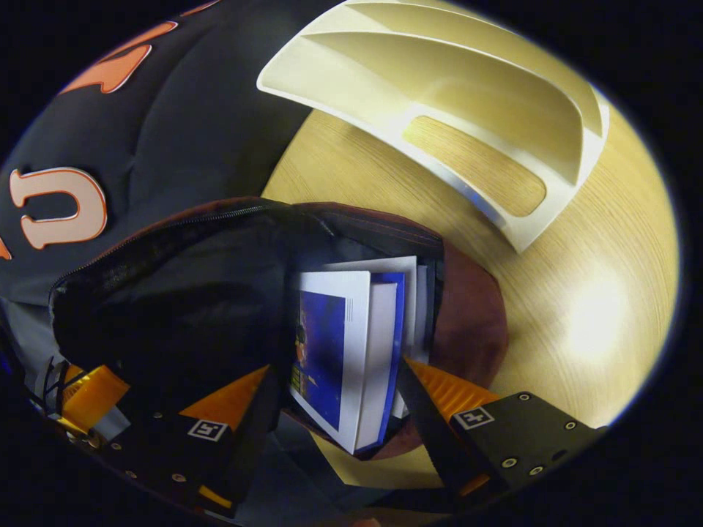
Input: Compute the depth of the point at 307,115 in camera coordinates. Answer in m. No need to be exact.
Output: 0.37 m
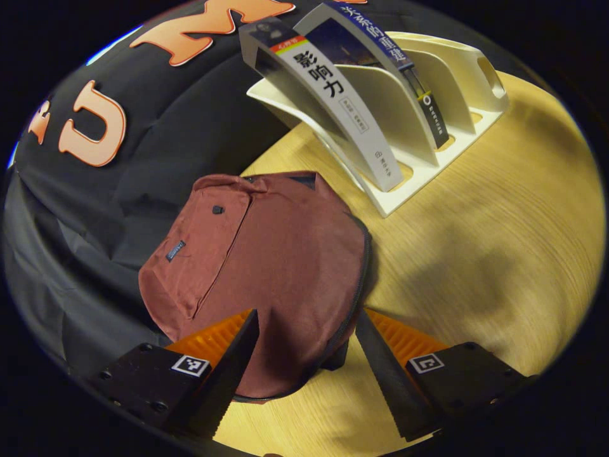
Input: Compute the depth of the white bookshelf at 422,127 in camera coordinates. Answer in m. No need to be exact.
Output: 0.15 m
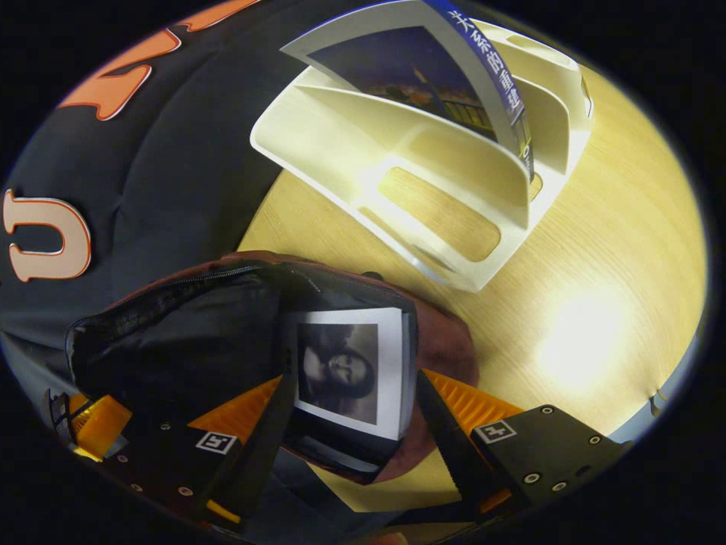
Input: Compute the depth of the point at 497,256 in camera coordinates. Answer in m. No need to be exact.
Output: 0.23 m
